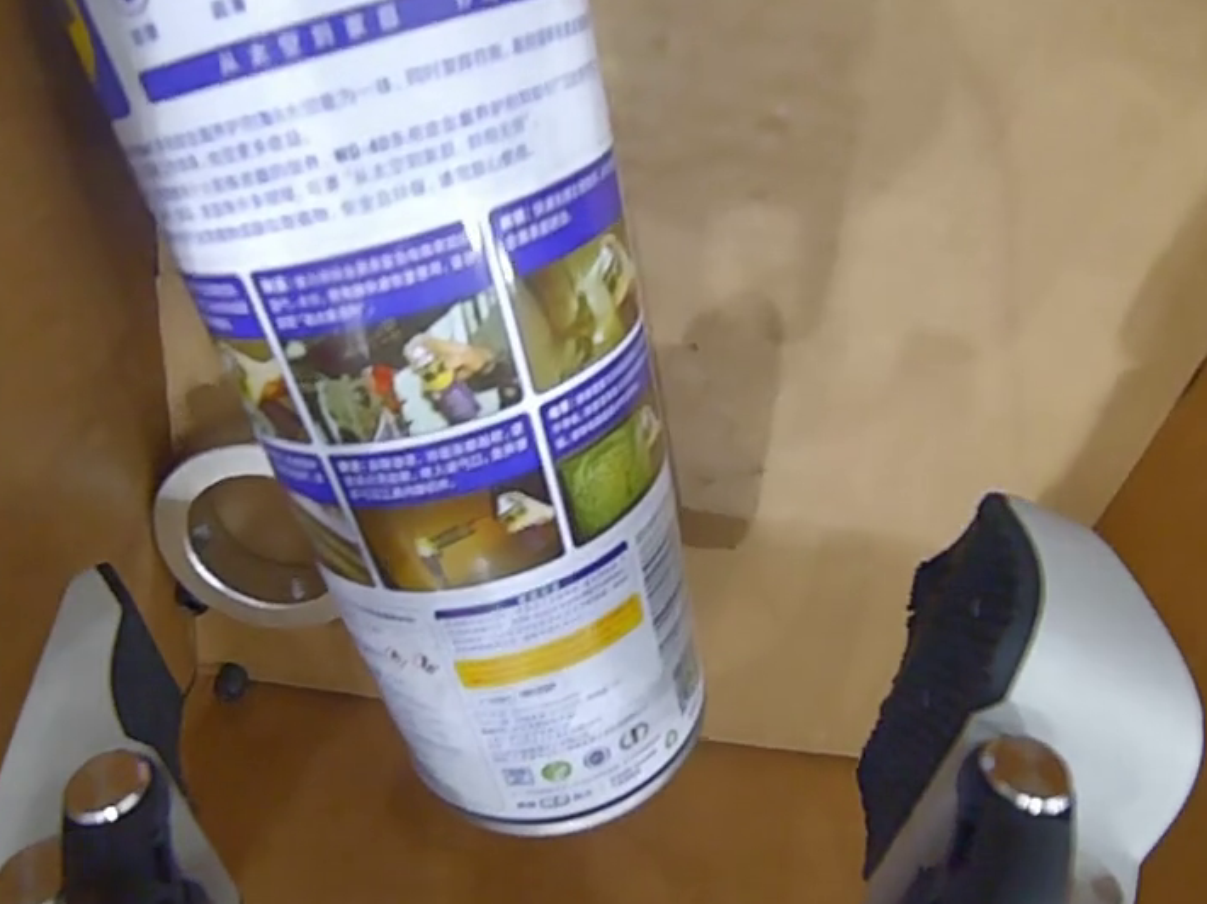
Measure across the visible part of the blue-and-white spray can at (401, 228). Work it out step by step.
Real size ≈ 5.6 cm
Opposite edges: (177, 270), (620, 188)
Apparent size = √((620 - 177)² + (270 - 188)²) = 451 px
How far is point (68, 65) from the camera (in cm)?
11.1
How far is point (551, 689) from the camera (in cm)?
13.0
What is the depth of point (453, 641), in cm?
12.4
